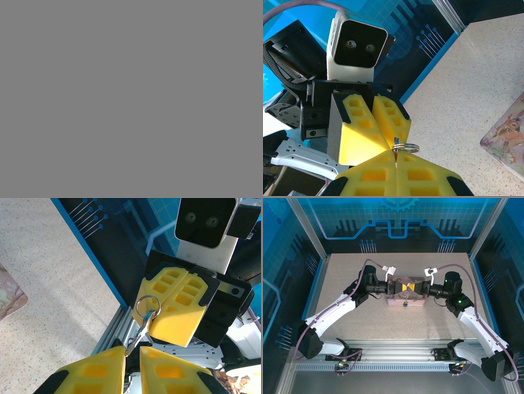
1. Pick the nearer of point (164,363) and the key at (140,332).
Point (164,363)
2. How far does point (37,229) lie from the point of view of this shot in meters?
About 0.474 m
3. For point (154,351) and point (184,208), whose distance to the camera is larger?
Point (184,208)
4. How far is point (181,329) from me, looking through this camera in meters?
About 0.105 m
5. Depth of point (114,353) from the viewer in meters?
About 0.079 m
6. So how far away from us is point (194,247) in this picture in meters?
About 0.157 m
